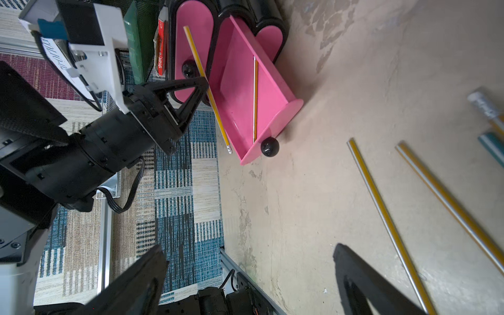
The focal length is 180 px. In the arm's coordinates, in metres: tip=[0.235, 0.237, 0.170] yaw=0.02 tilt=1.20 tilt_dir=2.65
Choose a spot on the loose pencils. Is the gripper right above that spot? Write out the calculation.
Loose pencils: pixel (388, 218)
Spot straight below the gripper: (410, 218)
Offset right in the image: about -0.017 m
Offset up in the image: about -0.005 m
Image right, in the arm's axes = (cos(yaw), sin(yaw)) = (cos(0.02), sin(0.02)) = (1.000, 0.020)
Image up, in the arm's axes = (-sin(yaw), cos(yaw)) = (-0.020, 1.000)
Move = offset right * image right + offset up * image up = -0.017 * (1.000, 0.020) + (-0.005) * (-0.020, 1.000) = (-0.017, -0.005) m
New position = tip + move = (0.235, 0.237) + (-0.017, -0.005) = (0.218, 0.232) m
Distance to move = sqrt((-0.017)^2 + (-0.005)^2) = 0.018 m
Lined up (within 0.02 m)? 0.018 < 0.02, so yes
